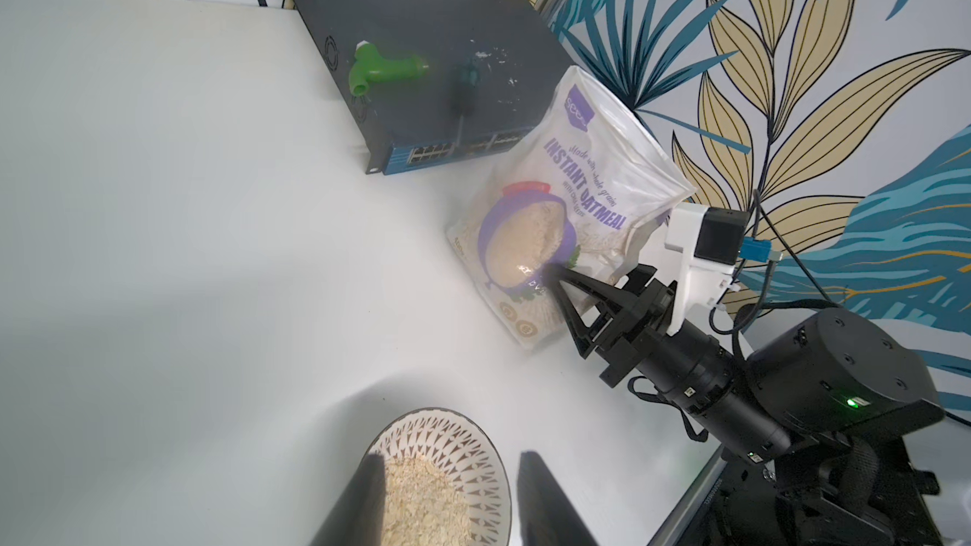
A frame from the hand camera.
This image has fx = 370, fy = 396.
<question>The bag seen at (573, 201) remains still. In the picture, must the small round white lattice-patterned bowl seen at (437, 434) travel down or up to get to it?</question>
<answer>up</answer>
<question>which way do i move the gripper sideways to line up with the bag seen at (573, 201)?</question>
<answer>right</answer>
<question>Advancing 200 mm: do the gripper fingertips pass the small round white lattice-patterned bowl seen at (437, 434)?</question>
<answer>yes</answer>
